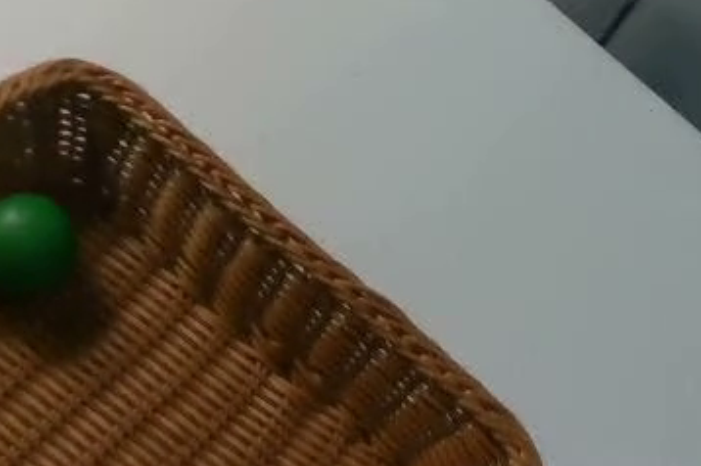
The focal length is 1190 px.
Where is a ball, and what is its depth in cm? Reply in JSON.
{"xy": [24, 241], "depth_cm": 50.4}
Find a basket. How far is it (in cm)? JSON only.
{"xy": [314, 275], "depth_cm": 51.8}
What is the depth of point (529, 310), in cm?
61.9
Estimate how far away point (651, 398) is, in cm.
61.8
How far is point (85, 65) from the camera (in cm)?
53.1
